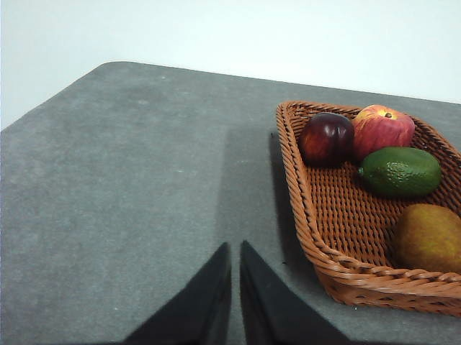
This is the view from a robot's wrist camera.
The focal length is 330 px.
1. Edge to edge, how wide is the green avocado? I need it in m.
Close to 0.053 m.
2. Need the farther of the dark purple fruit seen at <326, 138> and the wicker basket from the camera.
That's the dark purple fruit.
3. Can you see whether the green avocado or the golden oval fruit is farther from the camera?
I think the green avocado.
